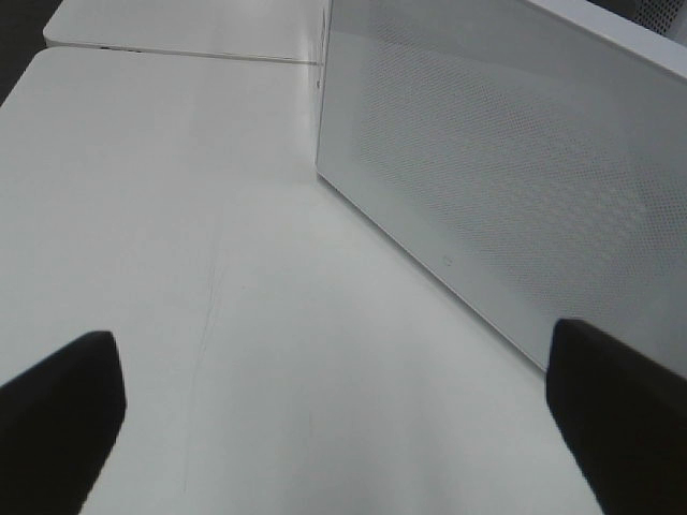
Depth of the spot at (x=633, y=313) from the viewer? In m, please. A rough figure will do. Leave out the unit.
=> 0.32
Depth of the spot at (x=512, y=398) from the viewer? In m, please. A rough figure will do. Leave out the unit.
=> 0.40
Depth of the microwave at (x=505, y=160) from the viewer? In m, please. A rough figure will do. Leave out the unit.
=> 0.35
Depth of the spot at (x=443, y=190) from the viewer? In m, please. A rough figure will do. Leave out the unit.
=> 0.41
